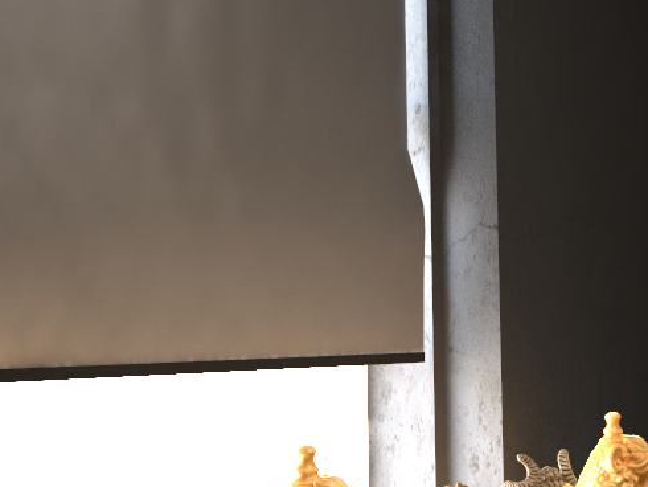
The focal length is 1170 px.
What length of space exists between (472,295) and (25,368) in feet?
4.60

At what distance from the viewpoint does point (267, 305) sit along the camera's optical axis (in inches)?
121

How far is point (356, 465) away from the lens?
3.64 meters

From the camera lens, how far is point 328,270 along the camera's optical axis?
3218 millimetres

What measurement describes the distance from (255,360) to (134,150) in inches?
25.1

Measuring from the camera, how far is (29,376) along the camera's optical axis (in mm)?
2591

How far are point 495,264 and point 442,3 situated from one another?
2.70ft

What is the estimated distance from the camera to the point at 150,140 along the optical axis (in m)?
2.84

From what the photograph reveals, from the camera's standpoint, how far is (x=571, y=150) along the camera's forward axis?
3.65m

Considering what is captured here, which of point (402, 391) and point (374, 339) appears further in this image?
point (402, 391)

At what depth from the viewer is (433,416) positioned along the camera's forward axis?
11.4 feet

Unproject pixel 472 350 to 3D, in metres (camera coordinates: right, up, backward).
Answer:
(0.44, -0.31, -3.44)

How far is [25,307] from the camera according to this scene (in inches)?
102

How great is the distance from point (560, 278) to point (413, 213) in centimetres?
51

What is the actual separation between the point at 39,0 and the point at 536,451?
1.90 m

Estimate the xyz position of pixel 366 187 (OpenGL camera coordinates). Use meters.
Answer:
(0.12, 0.16, -3.33)

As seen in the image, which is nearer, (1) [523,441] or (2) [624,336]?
(1) [523,441]

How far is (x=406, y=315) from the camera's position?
135 inches

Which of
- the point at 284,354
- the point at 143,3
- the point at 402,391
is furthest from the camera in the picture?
the point at 402,391

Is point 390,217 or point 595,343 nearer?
point 390,217

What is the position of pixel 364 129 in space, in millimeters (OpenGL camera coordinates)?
(115, 328, -3353)

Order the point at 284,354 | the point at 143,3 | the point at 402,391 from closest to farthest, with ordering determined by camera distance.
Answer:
1. the point at 143,3
2. the point at 284,354
3. the point at 402,391

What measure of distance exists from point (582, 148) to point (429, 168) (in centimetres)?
53
